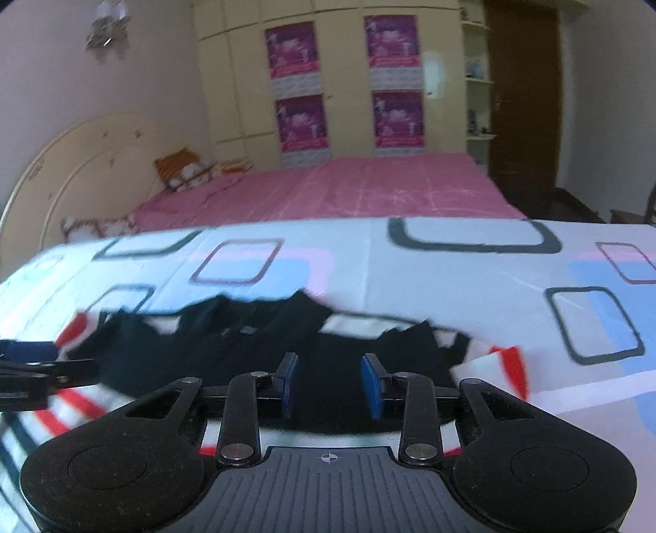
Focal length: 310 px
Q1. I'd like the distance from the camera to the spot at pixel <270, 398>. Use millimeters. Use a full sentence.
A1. From the lens, the spot at pixel <270, 398> is about 86 mm away.

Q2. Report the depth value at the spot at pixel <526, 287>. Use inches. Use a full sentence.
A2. The camera is separated from the spot at pixel <526, 287> by 11.2 in.

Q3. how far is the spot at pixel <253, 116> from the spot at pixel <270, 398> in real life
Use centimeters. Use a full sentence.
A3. The estimated distance from the spot at pixel <253, 116> to the spot at pixel <270, 398> is 258.8 cm.

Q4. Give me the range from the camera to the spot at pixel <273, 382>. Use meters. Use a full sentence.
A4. Along the camera's viewing axis, the spot at pixel <273, 382> is 0.094 m out.

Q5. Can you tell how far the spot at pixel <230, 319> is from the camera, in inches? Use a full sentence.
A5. The spot at pixel <230, 319> has a depth from the camera of 11.4 in.

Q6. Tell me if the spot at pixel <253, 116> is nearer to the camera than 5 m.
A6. Yes.

